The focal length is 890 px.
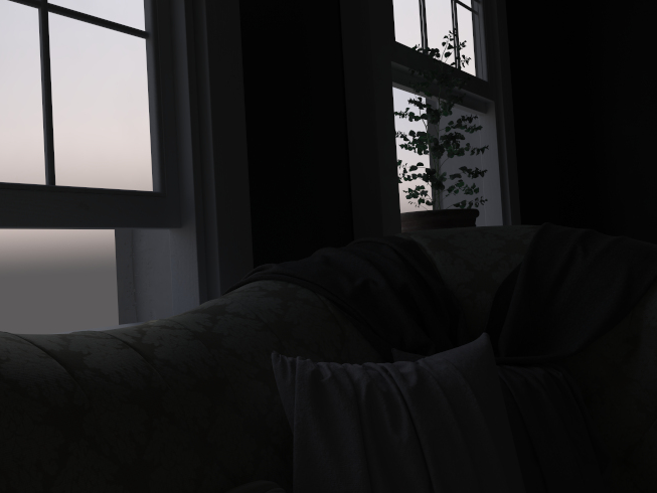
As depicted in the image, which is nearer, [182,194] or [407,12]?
[182,194]

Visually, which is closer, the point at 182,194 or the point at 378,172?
the point at 182,194

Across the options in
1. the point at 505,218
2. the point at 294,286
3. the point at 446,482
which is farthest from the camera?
the point at 505,218

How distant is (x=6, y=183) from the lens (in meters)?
2.03

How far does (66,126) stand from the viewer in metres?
2.23

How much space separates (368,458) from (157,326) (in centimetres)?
49

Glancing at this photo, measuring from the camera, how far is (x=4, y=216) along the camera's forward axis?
6.61 feet

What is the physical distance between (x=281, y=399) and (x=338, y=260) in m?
0.56

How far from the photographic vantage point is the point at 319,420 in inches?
64.8

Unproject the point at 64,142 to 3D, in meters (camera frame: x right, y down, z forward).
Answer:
(-0.66, -0.26, 2.22)

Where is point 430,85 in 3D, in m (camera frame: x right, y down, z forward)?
(0.46, -0.73, 4.01)

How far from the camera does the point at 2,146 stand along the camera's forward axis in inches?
80.8

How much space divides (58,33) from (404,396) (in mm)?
1277

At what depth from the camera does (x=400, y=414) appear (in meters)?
1.68

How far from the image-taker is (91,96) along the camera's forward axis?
2.31 m

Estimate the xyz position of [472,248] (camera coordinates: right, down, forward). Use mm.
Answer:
(385, 4, 2391)

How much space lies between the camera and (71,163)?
224 cm

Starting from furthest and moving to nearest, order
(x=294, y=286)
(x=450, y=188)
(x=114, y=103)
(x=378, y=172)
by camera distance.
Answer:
(x=450, y=188) > (x=378, y=172) > (x=114, y=103) > (x=294, y=286)

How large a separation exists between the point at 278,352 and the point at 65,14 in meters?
1.06

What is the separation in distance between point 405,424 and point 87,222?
1025mm

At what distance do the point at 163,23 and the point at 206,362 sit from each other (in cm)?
123

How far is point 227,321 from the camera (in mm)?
1877

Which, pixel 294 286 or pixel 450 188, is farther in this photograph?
pixel 450 188
